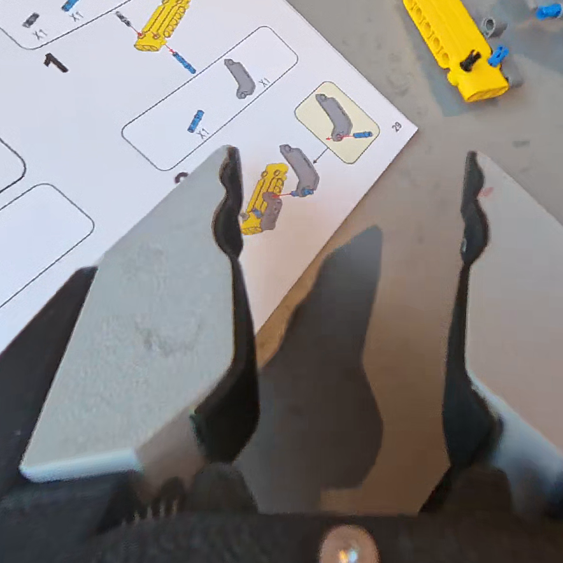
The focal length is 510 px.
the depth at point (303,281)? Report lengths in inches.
Roughly 6.7 in
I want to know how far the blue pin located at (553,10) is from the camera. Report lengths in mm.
Roughly 179 mm
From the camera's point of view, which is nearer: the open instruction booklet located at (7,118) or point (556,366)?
Point (556,366)
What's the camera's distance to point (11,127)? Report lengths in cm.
Roughly 14.5 cm
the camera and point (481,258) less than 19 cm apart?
Yes
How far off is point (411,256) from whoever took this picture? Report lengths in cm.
Roughly 18.4 cm
